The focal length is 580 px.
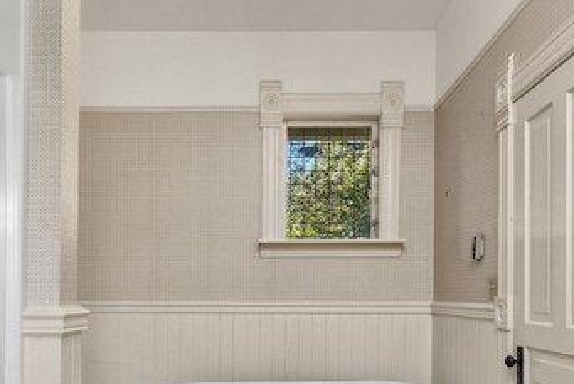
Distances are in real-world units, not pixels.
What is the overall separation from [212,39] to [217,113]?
493mm

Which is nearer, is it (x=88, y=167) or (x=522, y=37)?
(x=522, y=37)

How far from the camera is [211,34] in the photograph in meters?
3.92

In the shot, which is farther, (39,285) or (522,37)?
(522,37)

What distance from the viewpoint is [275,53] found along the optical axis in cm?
392

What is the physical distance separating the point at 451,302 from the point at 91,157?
2.47 metres

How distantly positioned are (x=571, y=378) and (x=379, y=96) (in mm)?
2323

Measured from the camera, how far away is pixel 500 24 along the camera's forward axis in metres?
2.78

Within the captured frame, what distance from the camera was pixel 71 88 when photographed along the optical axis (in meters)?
1.87

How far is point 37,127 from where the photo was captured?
5.70ft

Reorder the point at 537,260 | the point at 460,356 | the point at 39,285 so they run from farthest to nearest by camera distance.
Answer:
the point at 460,356 > the point at 537,260 > the point at 39,285

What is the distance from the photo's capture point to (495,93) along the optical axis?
2.81m

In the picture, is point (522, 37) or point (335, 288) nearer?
point (522, 37)

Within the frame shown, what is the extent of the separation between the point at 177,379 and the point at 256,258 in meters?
0.95

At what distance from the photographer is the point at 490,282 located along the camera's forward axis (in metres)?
2.82

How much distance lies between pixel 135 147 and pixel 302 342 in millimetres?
1694

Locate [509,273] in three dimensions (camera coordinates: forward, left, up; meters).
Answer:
(2.54, -0.97, -0.36)

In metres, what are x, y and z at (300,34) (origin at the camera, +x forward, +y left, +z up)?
(3.92, -0.08, 1.02)

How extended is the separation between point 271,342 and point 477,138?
5.79ft

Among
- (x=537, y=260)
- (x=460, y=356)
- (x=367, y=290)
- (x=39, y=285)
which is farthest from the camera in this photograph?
(x=367, y=290)

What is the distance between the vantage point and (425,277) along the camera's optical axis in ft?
12.3

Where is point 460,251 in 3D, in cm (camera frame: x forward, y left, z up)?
(329, -98, -34)

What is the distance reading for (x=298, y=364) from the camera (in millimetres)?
3666
